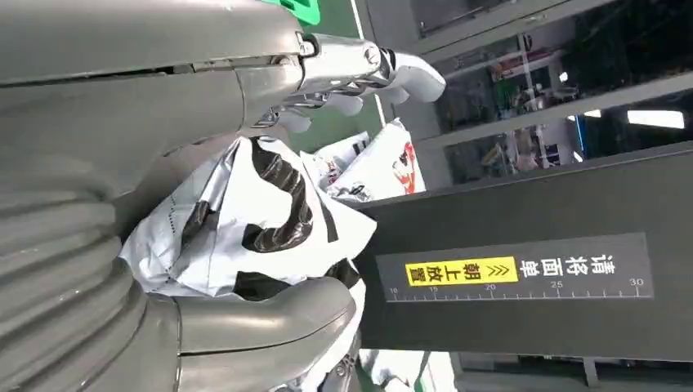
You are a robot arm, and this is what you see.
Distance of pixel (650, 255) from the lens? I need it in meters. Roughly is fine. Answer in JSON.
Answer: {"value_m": 0.24}
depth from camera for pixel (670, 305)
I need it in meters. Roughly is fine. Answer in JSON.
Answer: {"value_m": 0.24}
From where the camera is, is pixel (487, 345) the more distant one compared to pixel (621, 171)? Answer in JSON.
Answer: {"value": true}
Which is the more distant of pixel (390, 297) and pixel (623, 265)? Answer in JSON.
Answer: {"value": "pixel (390, 297)"}
